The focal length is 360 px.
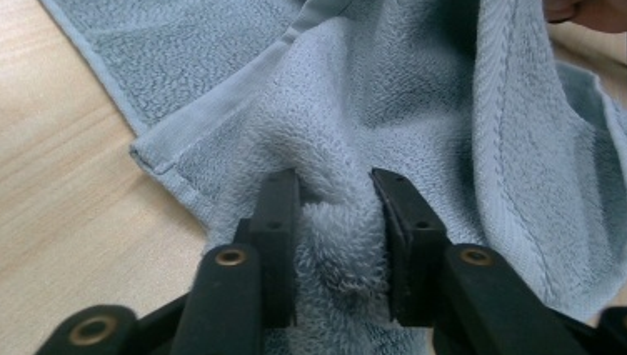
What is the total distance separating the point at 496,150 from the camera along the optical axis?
0.112 metres

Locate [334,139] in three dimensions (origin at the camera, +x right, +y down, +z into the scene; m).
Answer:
(0.005, -0.010, 0.097)

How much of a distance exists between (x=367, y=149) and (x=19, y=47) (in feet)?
0.479

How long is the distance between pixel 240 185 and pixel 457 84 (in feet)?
0.334

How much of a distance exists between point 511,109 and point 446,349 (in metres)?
0.079

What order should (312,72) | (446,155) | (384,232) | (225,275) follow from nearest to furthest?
1. (225,275)
2. (384,232)
3. (312,72)
4. (446,155)

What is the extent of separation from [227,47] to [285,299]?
0.144 m

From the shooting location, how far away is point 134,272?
0.110m

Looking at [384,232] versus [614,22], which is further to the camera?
[614,22]

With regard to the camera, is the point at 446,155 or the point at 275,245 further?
the point at 446,155

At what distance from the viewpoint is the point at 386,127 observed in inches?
5.74

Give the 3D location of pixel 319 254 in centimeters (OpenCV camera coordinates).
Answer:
(0.1, 1.8, 8.7)

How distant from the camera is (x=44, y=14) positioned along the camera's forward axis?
15.4 cm

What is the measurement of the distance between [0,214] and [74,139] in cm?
3.4

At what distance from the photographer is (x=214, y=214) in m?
0.109

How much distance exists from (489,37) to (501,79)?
0.013 metres

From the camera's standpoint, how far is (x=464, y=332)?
65mm

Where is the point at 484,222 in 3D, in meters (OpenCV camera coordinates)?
(0.050, 0.013, 0.109)

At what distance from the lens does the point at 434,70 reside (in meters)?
0.147

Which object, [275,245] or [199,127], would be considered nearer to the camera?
[275,245]

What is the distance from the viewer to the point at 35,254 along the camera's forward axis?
0.338ft

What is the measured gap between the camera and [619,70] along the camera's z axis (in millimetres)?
348

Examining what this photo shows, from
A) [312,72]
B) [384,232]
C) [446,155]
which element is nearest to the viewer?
[384,232]
